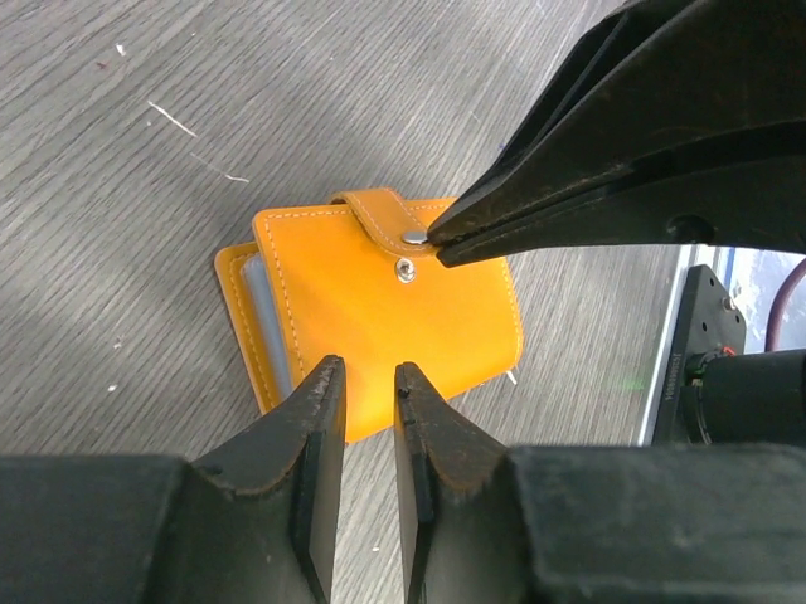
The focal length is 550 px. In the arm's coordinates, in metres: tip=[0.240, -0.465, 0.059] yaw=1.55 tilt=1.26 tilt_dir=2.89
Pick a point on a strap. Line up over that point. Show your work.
Strap: at (393, 227)
Spot straight below the gripper: (297, 389)
Gap right in the image ≈ 0.012 m
Gap up in the image ≈ 0.048 m
Image right, in the arm's axes = (cos(yaw), sin(yaw)) = (cos(1.55), sin(1.55)) = (0.021, 1.000)
Image up, in the arm's axes = (-sin(yaw), cos(yaw)) = (-1.000, 0.021)
Move = gap right × image right + gap up × image up = 0.012 × (0.021, 1.000) + 0.048 × (-1.000, 0.021) = (-0.048, 0.013) m
New position = tip + move = (0.240, -0.465) + (-0.048, 0.013) = (0.192, -0.452) m
Length of the move = √((-0.048)² + 0.013²) = 0.050 m
Lined up already (within 0.02 m)? 0.050 ≥ 0.02, so no
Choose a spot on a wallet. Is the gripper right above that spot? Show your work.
Wallet: at (341, 288)
Spot straight below the gripper: (297, 389)
Gap right in the image ≈ -0.001 m
Gap up in the image ≈ 0.028 m
Image right, in the arm's axes = (cos(yaw), sin(yaw)) = (cos(1.55), sin(1.55)) = (0.021, 1.000)
Image up, in the arm's axes = (-sin(yaw), cos(yaw)) = (-1.000, 0.021)
Move = gap right × image right + gap up × image up = -0.001 × (0.021, 1.000) + 0.028 × (-1.000, 0.021) = (-0.028, 0.000) m
New position = tip + move = (0.240, -0.465) + (-0.028, 0.000) = (0.212, -0.465) m
Length of the move = √((-0.028)² + 0.000²) = 0.028 m
Lined up (within 0.02 m)? 0.028 ≥ 0.02, so no
